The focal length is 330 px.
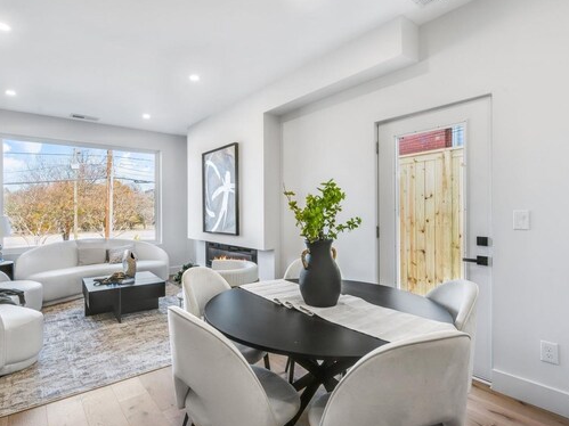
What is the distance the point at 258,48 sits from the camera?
2996 mm

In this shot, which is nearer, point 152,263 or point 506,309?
point 506,309

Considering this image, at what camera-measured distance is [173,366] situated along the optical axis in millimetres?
1266

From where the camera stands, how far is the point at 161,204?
236 inches

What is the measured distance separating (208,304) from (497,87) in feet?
7.73

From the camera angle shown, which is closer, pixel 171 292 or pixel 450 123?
pixel 450 123

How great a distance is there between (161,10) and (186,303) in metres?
2.13

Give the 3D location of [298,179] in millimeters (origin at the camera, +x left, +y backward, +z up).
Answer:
(-153, -3860, 395)

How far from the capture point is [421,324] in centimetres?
144

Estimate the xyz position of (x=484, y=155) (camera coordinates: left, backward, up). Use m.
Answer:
(-1.41, -2.40, 0.41)

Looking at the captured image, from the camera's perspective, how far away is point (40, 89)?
376cm

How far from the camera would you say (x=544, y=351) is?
213 cm

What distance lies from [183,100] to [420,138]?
3.06m

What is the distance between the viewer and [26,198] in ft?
15.6

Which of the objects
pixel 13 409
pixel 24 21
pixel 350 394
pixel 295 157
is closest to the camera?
pixel 350 394

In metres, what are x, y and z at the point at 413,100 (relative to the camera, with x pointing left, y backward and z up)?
(-1.05, -2.73, 0.92)

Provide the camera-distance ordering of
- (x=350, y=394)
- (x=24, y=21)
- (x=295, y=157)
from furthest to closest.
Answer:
(x=295, y=157), (x=24, y=21), (x=350, y=394)

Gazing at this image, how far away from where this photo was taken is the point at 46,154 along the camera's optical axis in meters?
4.94

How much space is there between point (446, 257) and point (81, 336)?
3417mm

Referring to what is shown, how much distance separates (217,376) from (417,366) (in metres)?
0.64

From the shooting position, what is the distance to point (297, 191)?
3.88 meters

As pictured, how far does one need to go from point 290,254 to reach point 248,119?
183cm
